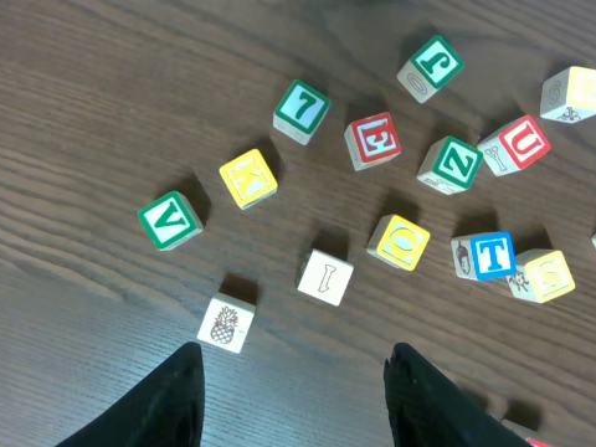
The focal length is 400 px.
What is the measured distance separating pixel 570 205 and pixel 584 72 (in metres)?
0.10

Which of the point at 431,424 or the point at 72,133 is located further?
the point at 72,133

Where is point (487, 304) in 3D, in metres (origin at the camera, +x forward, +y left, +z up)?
(0.311, -0.145, -0.063)

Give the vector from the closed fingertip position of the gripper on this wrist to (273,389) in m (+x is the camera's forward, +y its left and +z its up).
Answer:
(0.201, 0.016, -0.088)

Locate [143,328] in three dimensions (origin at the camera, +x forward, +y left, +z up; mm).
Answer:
(291, 112, -76)

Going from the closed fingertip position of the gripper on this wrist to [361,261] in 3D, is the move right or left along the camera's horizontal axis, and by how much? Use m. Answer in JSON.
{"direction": "right", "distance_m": 0.050}

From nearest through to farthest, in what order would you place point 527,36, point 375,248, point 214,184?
point 375,248, point 214,184, point 527,36

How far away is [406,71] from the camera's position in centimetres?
29.7

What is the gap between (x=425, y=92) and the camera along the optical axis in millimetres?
297

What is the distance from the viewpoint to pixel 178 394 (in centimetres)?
7.5

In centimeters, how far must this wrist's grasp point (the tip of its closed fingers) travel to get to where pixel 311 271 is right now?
17.7

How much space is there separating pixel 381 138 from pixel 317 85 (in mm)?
71

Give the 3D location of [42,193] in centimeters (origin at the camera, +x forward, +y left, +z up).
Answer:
(29.0, 18.6, 2.2)

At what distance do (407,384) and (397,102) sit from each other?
10.70 inches

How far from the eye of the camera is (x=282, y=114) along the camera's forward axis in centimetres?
27.4

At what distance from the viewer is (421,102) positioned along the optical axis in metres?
0.31

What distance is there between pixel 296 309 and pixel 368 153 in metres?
0.12

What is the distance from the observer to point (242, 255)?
0.980ft

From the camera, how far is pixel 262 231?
0.30 metres

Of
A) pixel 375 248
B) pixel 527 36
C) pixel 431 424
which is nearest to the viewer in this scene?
pixel 431 424

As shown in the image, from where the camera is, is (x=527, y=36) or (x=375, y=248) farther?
(x=527, y=36)

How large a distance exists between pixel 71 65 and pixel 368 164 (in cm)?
23.1

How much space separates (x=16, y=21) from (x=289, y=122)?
0.22 metres

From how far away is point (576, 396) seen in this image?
1.026 feet

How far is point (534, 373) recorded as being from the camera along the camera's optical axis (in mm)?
311

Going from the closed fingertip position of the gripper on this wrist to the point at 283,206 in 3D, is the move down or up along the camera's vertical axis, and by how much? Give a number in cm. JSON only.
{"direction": "up", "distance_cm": 4.6}

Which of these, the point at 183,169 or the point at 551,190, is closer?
the point at 183,169
